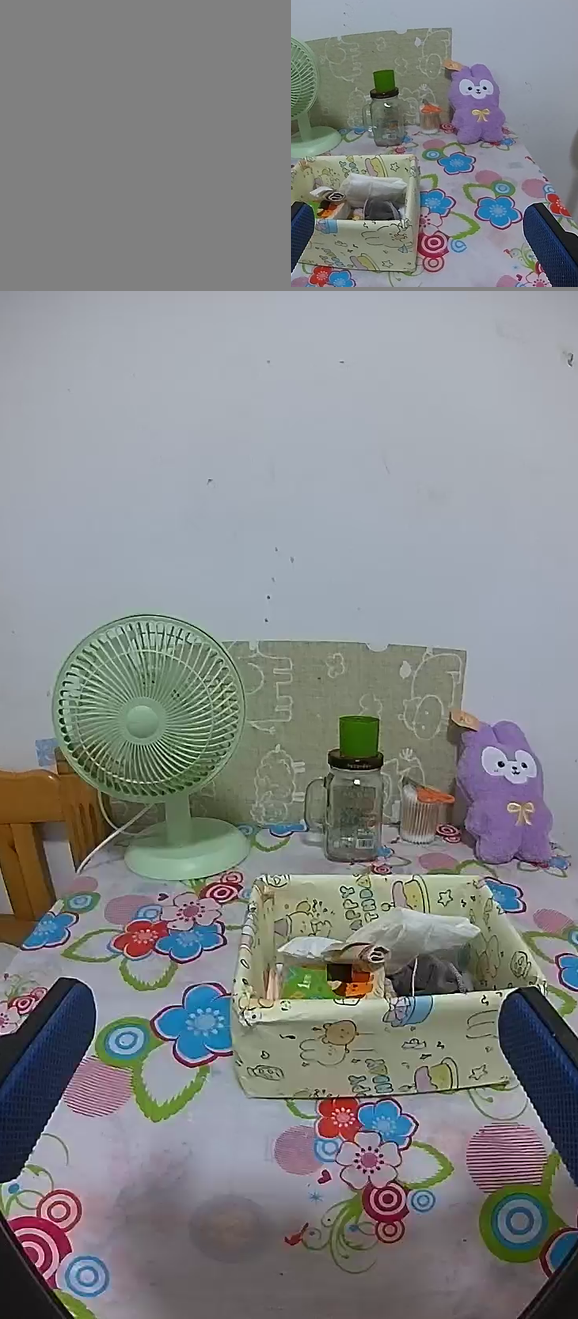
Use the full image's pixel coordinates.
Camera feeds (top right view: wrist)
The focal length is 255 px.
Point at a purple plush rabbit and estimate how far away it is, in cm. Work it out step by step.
Position in the image: (475, 104)
Edge pixels: (449, 105), (499, 101)
Span in pixels = √((499 - 449)² + (105 - 101)²) = 50 px
Real span ≈ 13.3 cm
Depth = focal length · real span / span in pixels = 255 · 13.3 / 50 = 67.8 cm
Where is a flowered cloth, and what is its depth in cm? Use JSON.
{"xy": [461, 262], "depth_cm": 30.9}
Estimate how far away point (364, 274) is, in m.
0.297
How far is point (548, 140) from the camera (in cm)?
79.3
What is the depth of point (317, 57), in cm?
69.5
